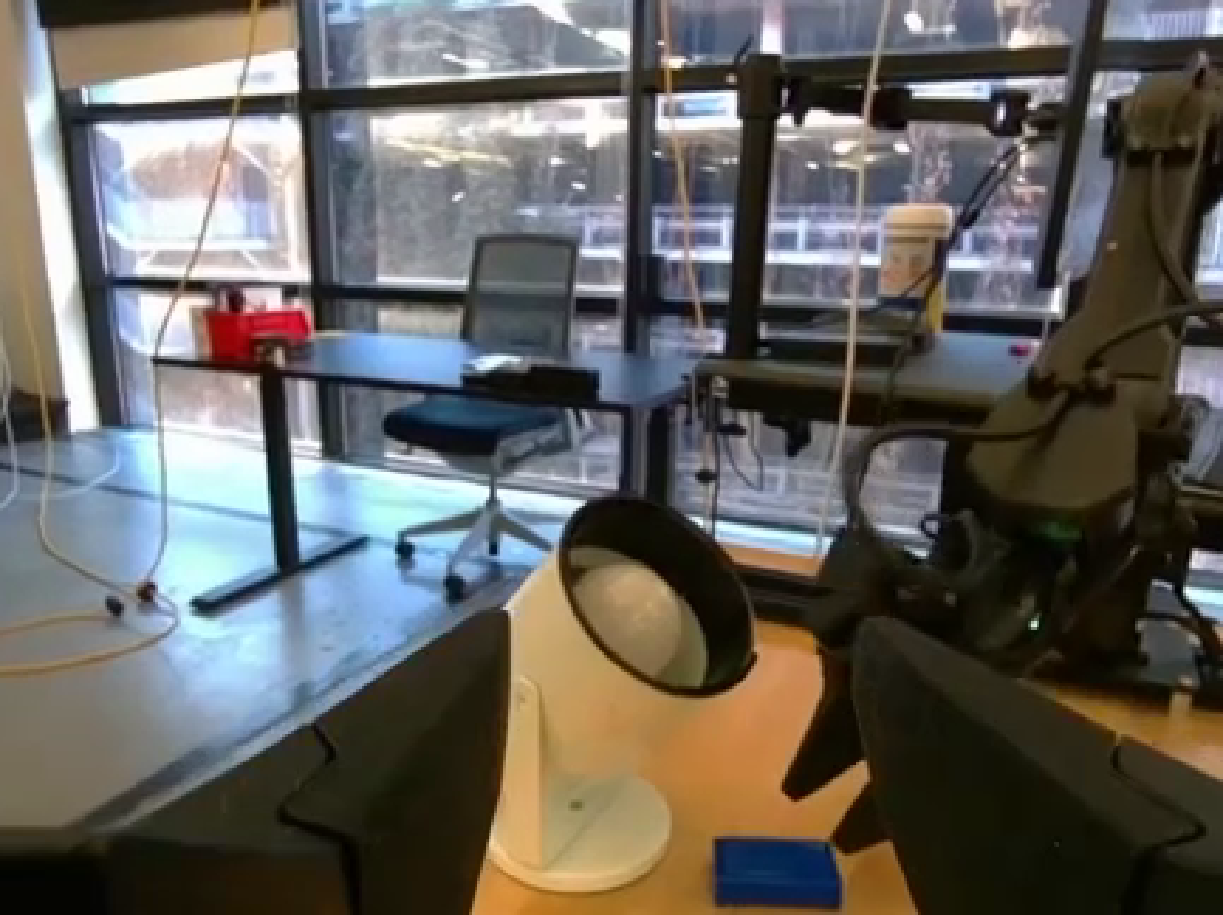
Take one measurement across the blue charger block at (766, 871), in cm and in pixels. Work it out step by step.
Actual span ~ 6.2 cm
Endpoints: (715, 870), (836, 874)
Span in the image = sqrt((836 - 715)**2 + (874 - 870)**2) = 121 px
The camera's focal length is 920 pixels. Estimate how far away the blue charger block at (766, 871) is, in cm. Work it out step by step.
Depth = focal length * actual span / span in the image = 920 * 6.2 / 121 = 47.1 cm
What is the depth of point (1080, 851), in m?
0.064
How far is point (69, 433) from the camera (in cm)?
465.3
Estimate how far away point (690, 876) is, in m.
0.473
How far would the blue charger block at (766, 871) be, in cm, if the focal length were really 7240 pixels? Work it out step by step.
Depth = focal length * actual span / span in the image = 7240 * 6.2 / 121 = 371.0 cm
